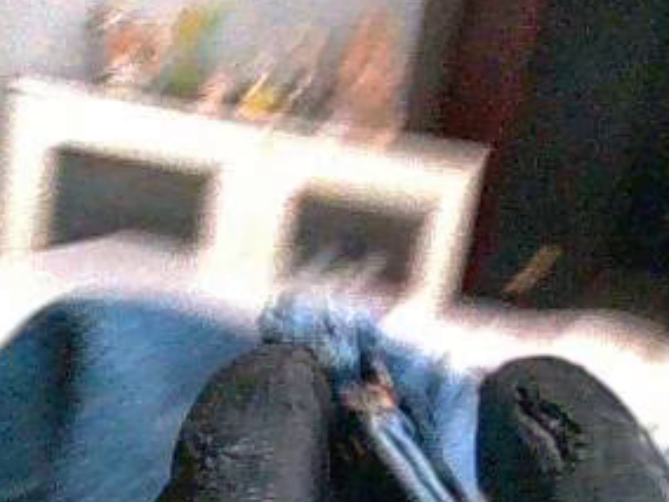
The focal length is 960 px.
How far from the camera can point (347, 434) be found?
0.298 ft

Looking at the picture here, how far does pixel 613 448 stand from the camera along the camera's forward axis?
7.3cm

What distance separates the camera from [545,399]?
79 millimetres

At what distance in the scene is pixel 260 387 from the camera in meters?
0.08

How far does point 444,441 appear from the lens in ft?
0.30

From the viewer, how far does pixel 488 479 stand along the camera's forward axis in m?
0.08
